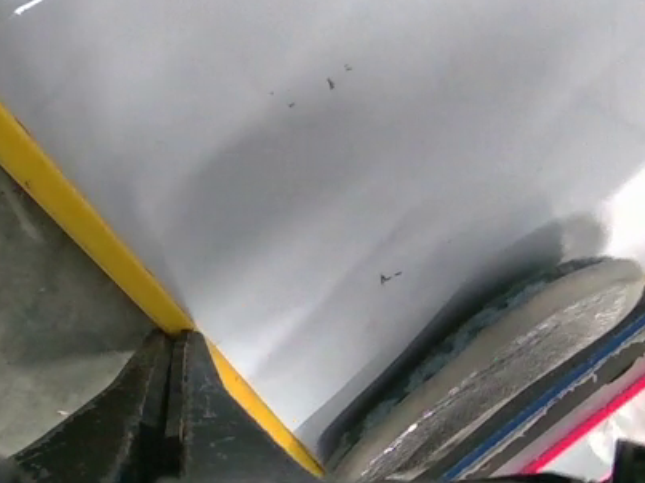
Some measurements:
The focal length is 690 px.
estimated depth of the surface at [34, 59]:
89 mm.
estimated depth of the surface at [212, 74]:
110 mm.
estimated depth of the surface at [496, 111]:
165 mm.
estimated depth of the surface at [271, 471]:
76 mm.
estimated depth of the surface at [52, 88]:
94 mm.
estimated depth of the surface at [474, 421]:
255 mm.
